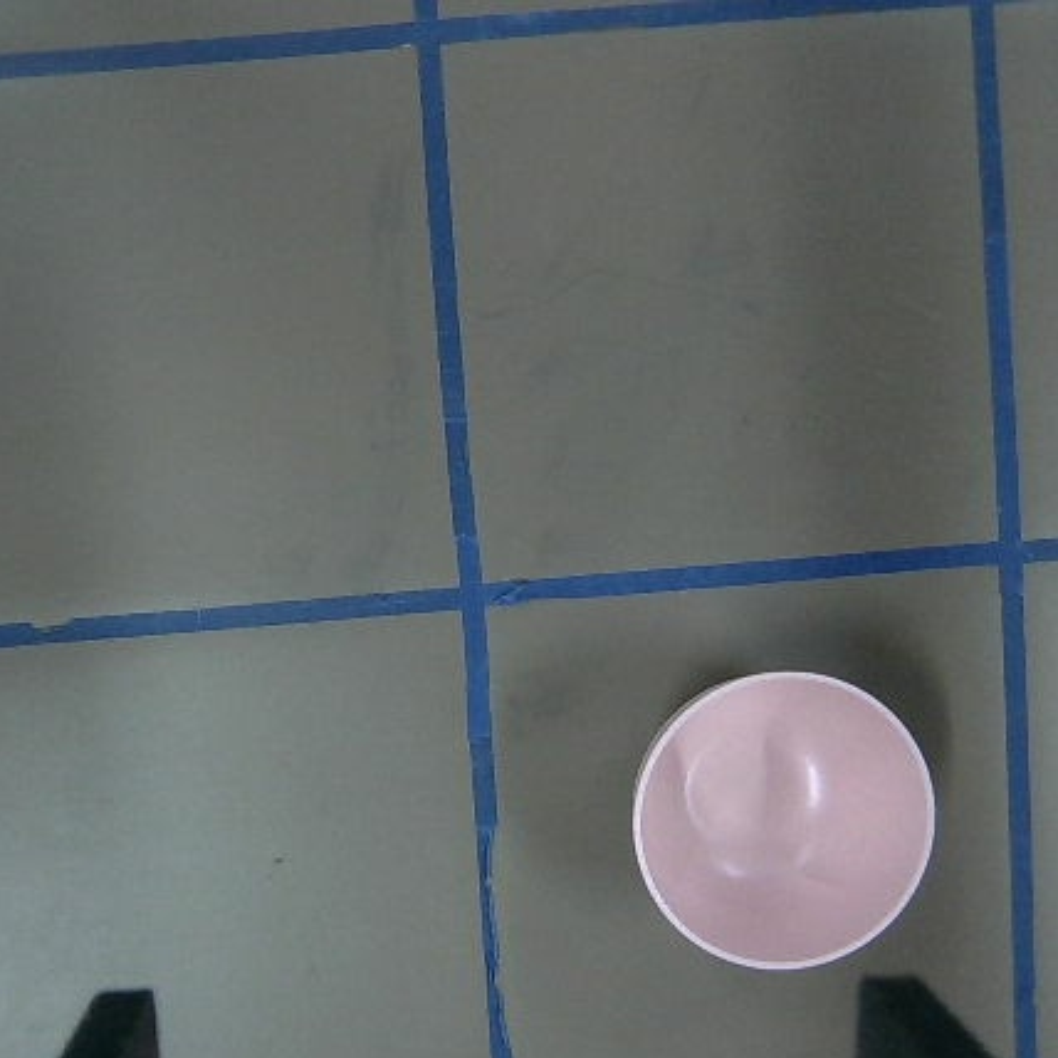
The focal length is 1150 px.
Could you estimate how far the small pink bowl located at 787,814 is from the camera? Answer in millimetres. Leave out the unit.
505
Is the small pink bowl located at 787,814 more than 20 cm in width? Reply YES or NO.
NO.
